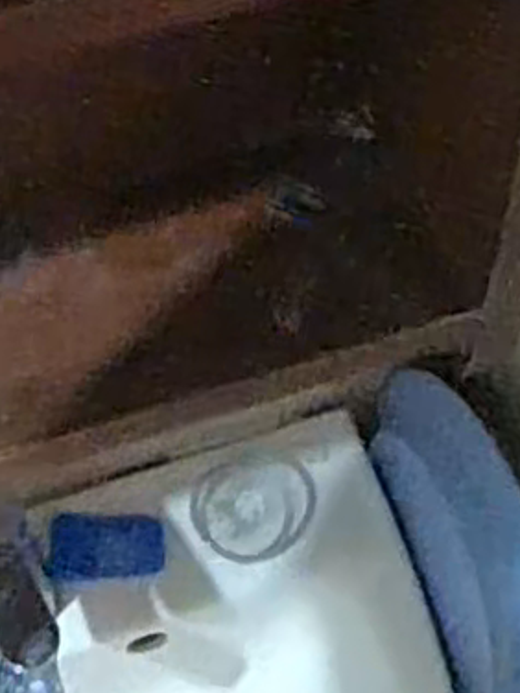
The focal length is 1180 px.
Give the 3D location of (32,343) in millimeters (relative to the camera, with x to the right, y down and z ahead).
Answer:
(-95, -1, 487)

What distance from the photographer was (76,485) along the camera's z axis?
764 millimetres

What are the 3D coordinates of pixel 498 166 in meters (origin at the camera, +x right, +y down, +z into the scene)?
(0.107, -0.081, 0.532)

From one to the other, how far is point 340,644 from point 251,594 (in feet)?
0.23

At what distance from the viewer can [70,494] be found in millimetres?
759

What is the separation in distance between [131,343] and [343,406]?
0.33 metres

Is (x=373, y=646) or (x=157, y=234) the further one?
(x=373, y=646)

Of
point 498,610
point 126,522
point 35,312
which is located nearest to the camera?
point 35,312

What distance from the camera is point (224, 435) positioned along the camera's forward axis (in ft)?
2.58

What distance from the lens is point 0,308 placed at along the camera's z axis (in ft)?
1.60

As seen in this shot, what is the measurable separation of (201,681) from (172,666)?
0.073 ft

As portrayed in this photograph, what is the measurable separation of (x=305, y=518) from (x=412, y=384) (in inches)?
4.37

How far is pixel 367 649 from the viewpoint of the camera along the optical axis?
0.74 meters

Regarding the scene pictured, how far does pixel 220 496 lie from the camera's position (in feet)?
2.53

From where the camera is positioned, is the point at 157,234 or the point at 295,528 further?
the point at 295,528

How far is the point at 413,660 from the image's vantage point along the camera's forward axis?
0.72 metres

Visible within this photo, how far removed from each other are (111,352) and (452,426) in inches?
11.39

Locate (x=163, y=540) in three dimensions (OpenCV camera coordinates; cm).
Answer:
(-6.2, 12.3, 75.7)

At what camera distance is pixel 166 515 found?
76.4cm

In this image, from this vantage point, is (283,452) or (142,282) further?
(283,452)

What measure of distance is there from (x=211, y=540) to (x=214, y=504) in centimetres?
2.4

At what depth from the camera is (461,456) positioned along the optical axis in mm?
706

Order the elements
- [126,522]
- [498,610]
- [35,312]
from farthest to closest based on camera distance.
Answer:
[126,522], [498,610], [35,312]
